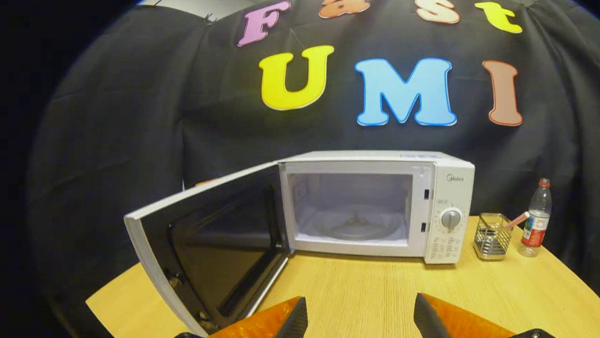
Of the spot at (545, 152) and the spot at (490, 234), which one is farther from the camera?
spot at (545, 152)
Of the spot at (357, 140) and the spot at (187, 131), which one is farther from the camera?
spot at (187, 131)
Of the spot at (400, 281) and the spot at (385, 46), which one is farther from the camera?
spot at (385, 46)
